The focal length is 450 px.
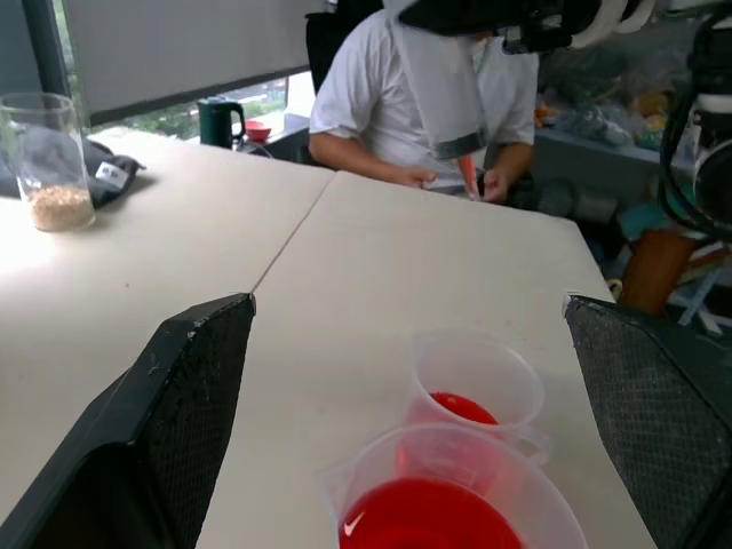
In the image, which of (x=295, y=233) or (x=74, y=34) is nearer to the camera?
(x=295, y=233)

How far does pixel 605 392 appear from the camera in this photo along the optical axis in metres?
0.084

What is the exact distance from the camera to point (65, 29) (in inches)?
31.73

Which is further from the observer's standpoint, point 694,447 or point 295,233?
point 295,233

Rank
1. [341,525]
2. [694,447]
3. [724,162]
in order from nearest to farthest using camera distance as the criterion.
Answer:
1. [694,447]
2. [341,525]
3. [724,162]

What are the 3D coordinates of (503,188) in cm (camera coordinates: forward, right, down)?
(99.7, 30.7, -19.5)

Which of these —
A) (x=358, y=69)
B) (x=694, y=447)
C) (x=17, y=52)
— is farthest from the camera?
(x=358, y=69)

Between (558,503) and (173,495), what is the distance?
0.561 ft

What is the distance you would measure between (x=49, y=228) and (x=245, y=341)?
467 mm

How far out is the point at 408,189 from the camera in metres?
0.714

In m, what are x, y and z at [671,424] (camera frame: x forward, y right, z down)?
(0.066, 0.045, 0.022)

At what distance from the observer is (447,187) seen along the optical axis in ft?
3.403

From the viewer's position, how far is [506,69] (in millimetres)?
988

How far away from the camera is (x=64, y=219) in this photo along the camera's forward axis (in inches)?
17.90

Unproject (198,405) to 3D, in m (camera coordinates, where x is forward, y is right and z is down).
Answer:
(0.070, -0.026, 0.020)

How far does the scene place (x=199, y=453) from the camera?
0.231 ft

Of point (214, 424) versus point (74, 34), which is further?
point (74, 34)

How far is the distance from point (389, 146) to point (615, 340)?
97.6cm

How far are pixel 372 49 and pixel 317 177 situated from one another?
0.390 m

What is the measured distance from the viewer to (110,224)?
0.486m

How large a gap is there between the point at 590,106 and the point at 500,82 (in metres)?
0.587

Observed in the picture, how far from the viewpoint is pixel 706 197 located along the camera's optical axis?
27.8cm
